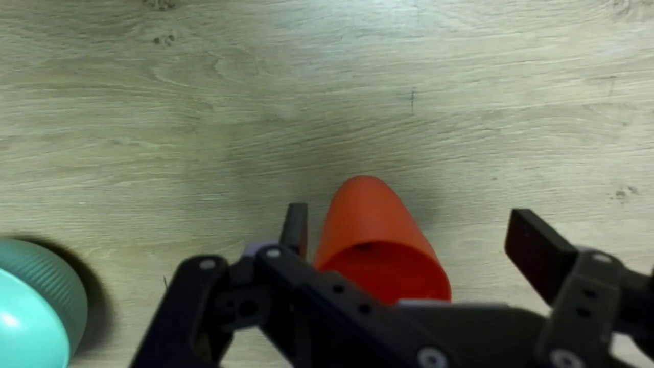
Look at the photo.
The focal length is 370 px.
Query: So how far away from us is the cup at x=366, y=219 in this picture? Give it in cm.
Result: Approx. 23.0 centimetres.
